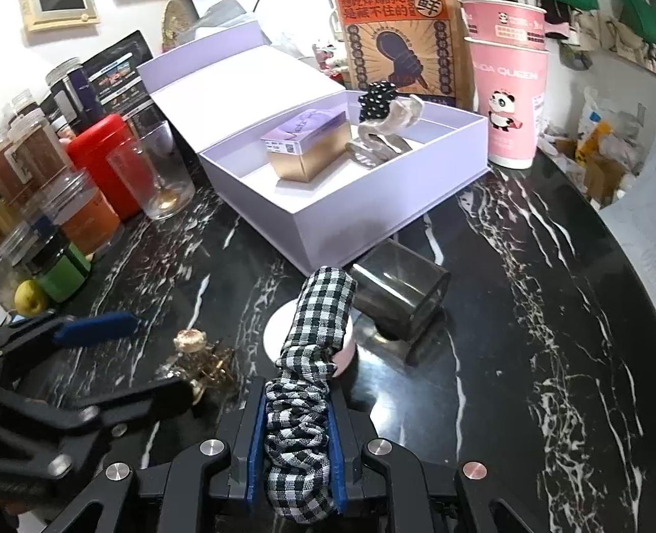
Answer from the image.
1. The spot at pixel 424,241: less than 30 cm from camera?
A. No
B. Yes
B.
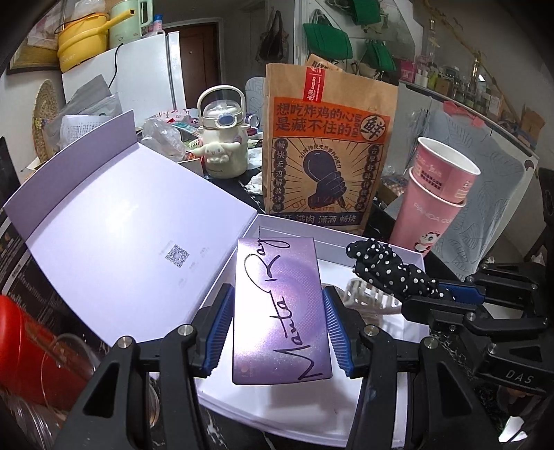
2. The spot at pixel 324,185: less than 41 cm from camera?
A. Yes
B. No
A.
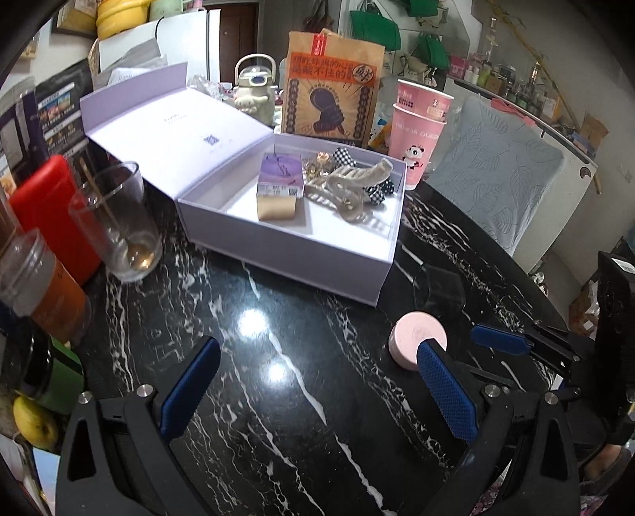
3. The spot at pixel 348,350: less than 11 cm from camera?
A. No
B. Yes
A.
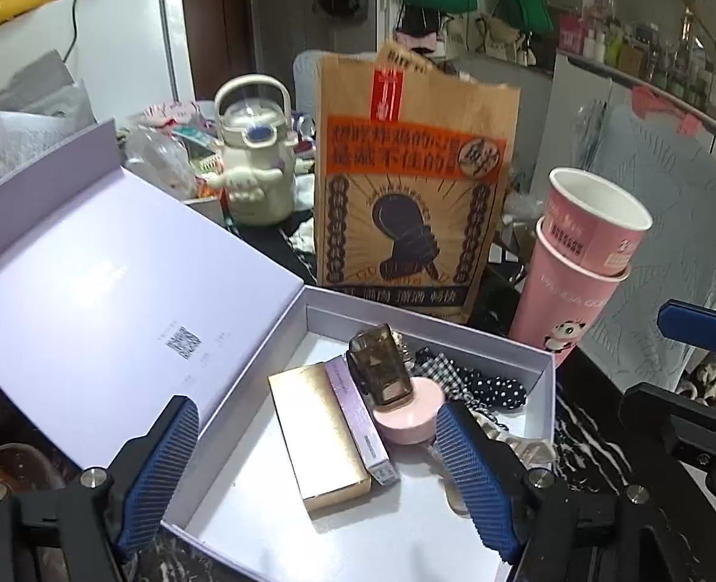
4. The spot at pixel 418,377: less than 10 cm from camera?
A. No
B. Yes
A.
